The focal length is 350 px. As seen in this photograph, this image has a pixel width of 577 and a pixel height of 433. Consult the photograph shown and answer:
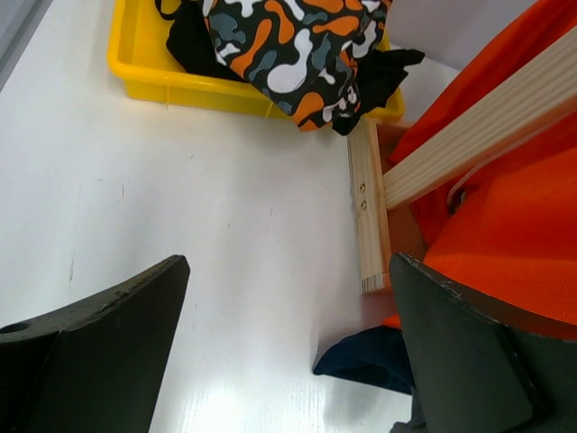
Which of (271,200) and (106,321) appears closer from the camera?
(106,321)

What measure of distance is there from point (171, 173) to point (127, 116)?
0.296ft

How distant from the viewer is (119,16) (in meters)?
0.413

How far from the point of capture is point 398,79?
1.587ft

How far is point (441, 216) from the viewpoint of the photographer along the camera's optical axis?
44.2 cm

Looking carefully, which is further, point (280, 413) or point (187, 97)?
point (187, 97)

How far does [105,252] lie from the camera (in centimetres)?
35.7

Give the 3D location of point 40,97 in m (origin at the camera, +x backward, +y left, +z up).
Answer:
(-0.395, 0.283, 0.134)

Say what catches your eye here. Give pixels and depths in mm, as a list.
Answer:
- bin (153, 72): 395 mm

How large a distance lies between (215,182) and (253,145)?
7.7 centimetres

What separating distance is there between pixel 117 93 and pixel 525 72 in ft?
1.395

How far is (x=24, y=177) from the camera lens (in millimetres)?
360

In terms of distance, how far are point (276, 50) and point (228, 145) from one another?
0.140m

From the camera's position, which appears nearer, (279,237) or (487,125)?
(487,125)

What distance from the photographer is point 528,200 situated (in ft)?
0.962

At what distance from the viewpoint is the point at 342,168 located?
0.492 metres

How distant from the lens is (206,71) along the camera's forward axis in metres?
0.426

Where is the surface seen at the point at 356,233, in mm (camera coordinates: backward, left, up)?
(-457, -86, -22)
